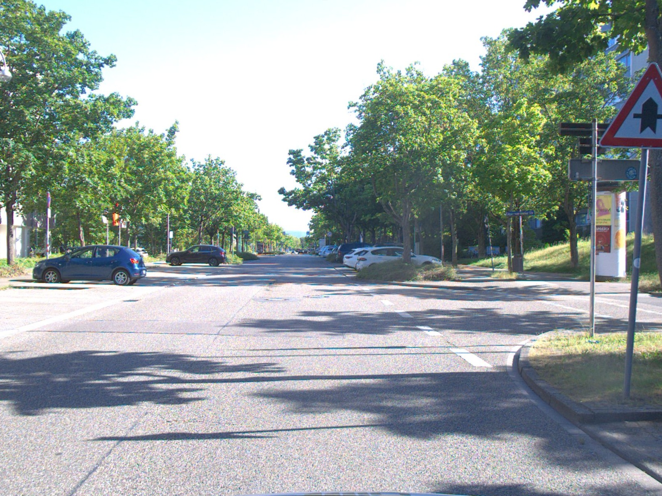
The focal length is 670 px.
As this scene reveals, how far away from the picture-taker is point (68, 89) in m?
26.7

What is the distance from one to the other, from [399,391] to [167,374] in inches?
110

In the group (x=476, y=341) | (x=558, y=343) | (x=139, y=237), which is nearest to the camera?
(x=558, y=343)

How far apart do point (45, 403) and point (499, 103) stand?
3937 centimetres

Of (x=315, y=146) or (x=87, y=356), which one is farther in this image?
(x=315, y=146)

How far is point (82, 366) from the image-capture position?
8.44 metres

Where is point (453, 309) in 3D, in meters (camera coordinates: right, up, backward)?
(3.01, -1.44, -16.46)

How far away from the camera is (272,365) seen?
8571 millimetres

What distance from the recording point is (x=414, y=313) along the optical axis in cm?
1553

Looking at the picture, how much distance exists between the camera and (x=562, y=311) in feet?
53.2

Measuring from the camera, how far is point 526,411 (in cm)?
628

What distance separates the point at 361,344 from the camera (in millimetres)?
10338

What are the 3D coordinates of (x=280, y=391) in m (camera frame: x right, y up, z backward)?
(-0.54, -1.46, -7.14)

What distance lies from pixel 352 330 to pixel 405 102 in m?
17.5

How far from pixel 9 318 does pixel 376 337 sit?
812 cm

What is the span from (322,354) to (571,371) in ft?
11.0

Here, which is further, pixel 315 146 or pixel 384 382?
pixel 315 146

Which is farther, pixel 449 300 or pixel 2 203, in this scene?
pixel 2 203

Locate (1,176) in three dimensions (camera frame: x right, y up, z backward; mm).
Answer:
(-13042, 2708, -26278)

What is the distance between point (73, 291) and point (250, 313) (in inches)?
370

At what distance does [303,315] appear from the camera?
1448 centimetres

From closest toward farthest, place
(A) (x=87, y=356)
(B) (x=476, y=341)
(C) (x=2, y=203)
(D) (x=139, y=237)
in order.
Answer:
(A) (x=87, y=356)
(B) (x=476, y=341)
(C) (x=2, y=203)
(D) (x=139, y=237)

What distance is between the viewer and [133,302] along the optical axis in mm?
18391
